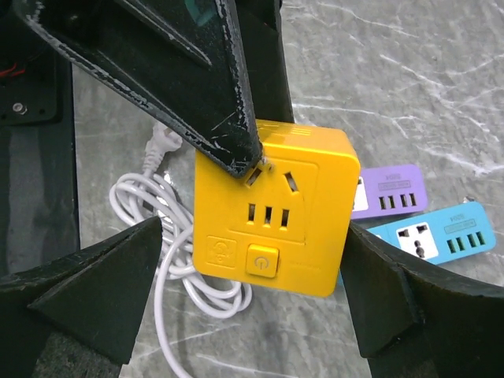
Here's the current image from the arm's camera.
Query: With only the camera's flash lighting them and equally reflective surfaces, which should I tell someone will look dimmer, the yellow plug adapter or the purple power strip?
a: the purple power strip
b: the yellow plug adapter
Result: a: the purple power strip
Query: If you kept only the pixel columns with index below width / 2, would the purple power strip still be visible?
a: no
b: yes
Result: a: no
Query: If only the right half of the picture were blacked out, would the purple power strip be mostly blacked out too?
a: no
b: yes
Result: b: yes
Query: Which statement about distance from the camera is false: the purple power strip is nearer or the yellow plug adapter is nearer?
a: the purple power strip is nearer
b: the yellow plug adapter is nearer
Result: a: the purple power strip is nearer
